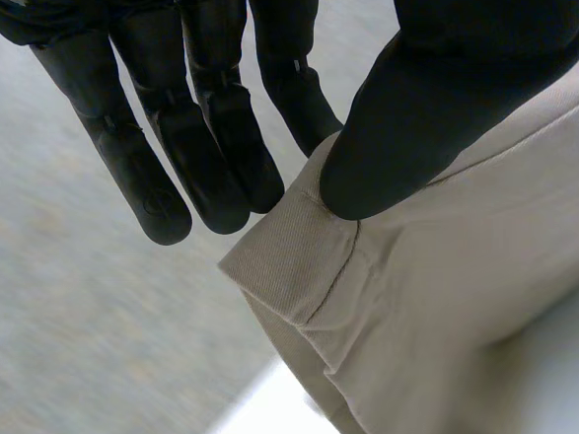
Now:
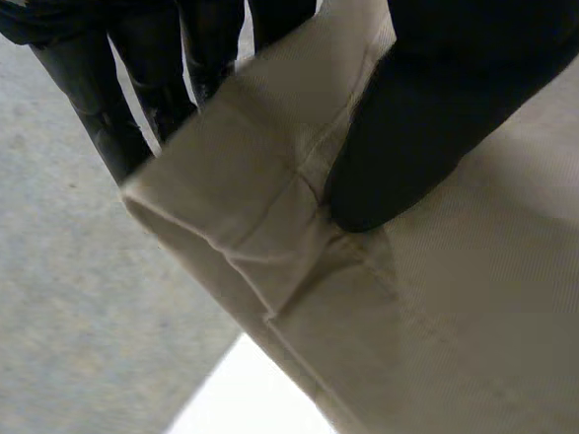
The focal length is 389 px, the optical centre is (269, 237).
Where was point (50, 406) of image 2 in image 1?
[105, 405]
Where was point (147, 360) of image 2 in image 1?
[191, 372]
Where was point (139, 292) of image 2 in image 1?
[190, 310]
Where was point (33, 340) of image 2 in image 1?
[96, 345]
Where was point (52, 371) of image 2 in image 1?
[110, 374]
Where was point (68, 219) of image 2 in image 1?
[136, 242]
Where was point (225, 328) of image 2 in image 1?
[261, 350]
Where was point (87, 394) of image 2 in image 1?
[136, 397]
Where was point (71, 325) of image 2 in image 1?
[129, 334]
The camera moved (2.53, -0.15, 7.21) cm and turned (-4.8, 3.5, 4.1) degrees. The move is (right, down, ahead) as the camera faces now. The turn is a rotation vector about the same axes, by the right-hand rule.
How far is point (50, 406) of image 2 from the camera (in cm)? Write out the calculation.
In image 1: (105, 405)
Lens distortion: small
Corrected for the turn = (105, 405) rotated by (4.8, -3.5, -4.1) degrees = (94, 383)
Parallax in x = 94 - 50 = 44 px
Pixels from centre = 94 - 269 = -175 px
Depth = (focal length · move right - pixels from centre · move ahead) / parallax = (389 · 2.53 - (-175) · 7.21) / 44 = (984.17 - (-1261.75)) / 44 = 2245.92 / 44 = 51.0 cm
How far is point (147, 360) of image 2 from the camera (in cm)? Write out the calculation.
In image 1: (191, 372)
Lens distortion: small
Corrected for the turn = (191, 372) rotated by (4.8, -3.5, -4.1) degrees = (177, 344)
Parallax in x = 177 - 147 = 30 px
Pixels from centre = 177 - 269 = -92 px
Depth = (focal length · move right - pixels from centre · move ahead) / parallax = (389 · 2.53 - (-92) · 7.21) / 30 = (984.17 - (-663.32)) / 30 = 1647.49 / 30 = 54.9 cm
